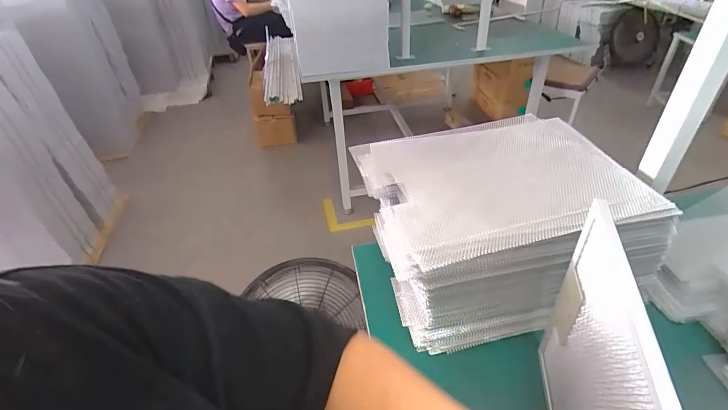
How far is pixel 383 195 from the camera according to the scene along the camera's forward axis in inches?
22.24

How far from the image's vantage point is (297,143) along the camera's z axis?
2609mm

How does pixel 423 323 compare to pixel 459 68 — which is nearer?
pixel 423 323

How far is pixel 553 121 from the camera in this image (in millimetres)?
636

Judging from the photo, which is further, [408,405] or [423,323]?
[423,323]

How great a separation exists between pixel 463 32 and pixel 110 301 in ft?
6.199

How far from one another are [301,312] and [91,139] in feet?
8.571

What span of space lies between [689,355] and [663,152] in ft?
0.880

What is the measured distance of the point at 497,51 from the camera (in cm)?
151.0

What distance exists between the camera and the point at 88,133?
2.331 metres

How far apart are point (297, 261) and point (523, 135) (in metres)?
0.746

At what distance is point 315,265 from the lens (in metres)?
1.113

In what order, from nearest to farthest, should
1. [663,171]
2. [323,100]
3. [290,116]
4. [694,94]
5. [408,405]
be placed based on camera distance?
[408,405] → [694,94] → [663,171] → [323,100] → [290,116]

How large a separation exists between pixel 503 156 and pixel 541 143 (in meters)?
0.064

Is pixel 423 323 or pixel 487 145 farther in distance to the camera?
pixel 487 145

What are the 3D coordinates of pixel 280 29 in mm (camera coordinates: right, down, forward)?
(-555, -1167, 2535)

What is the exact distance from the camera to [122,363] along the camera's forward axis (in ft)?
0.689

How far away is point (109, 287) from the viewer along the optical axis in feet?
0.763

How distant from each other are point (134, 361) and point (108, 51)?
277.7 cm

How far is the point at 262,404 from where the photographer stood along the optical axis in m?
0.356

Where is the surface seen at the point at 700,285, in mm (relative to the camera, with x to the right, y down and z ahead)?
(456, 109, 515)

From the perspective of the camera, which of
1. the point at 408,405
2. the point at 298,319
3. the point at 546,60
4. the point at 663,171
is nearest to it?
the point at 408,405

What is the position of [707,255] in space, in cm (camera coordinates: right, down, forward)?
(47.1, 6.9, 52.1)
